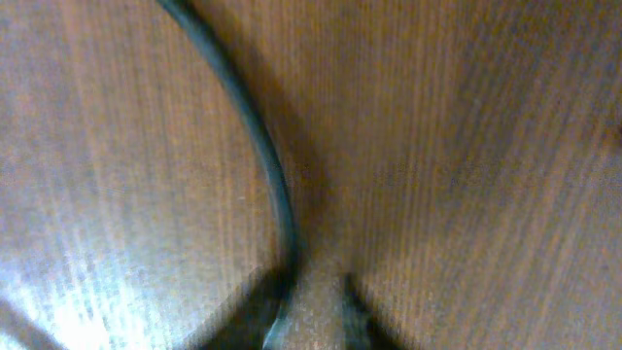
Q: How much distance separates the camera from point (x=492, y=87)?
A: About 92 millimeters from the camera.
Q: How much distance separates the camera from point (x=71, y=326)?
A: About 92 millimeters from the camera.
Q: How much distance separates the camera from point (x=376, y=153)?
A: About 92 millimeters from the camera.
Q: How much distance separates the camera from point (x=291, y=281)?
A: About 98 millimeters from the camera.
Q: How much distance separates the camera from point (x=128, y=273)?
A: About 91 millimeters from the camera.
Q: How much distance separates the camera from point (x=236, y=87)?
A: About 81 millimeters from the camera.
